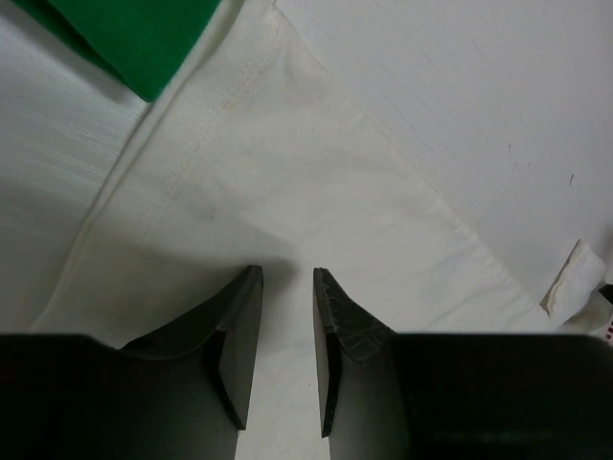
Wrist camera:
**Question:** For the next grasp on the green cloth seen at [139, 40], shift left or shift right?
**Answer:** left

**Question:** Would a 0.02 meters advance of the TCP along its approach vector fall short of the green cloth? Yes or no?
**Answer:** no

